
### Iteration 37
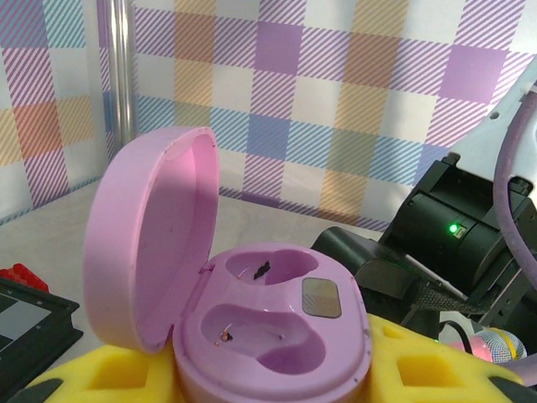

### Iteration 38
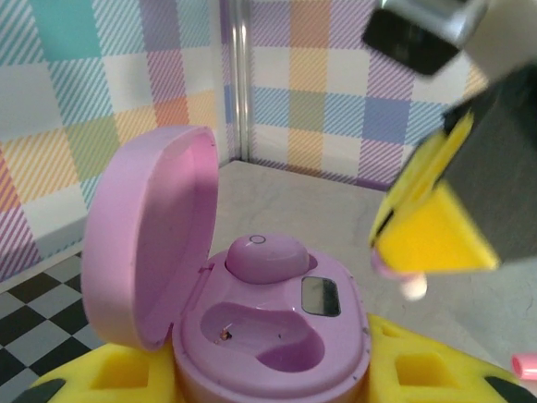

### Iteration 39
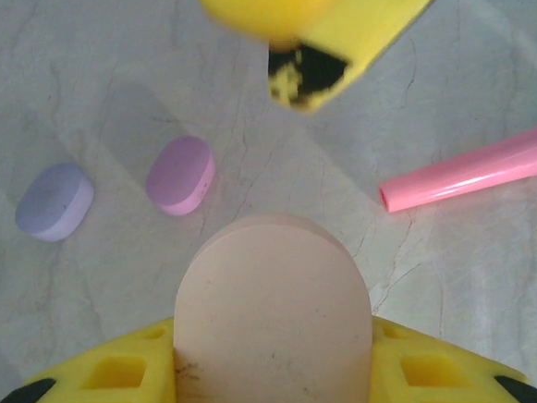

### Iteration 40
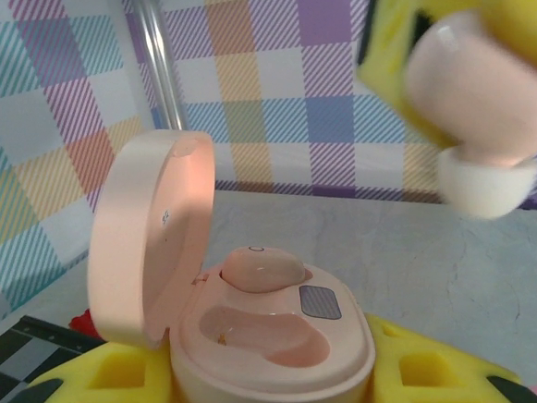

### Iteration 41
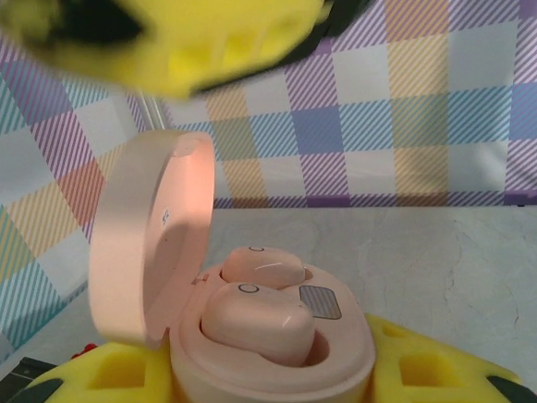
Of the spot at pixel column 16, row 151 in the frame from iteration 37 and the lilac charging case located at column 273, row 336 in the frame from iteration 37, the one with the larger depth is the spot at pixel column 16, row 151 in the frame from iteration 37.
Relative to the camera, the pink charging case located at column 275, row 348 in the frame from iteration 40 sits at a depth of 64 mm.
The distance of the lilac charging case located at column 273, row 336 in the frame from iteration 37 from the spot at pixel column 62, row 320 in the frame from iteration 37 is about 363 mm.
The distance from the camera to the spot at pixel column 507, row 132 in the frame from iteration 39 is 274 mm.
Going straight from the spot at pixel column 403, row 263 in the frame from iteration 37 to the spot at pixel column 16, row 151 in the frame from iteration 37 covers 642 mm.
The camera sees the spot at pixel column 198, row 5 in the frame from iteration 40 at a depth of 666 mm.
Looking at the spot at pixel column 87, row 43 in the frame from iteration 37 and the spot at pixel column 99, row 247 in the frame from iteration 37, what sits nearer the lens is the spot at pixel column 99, row 247 in the frame from iteration 37.
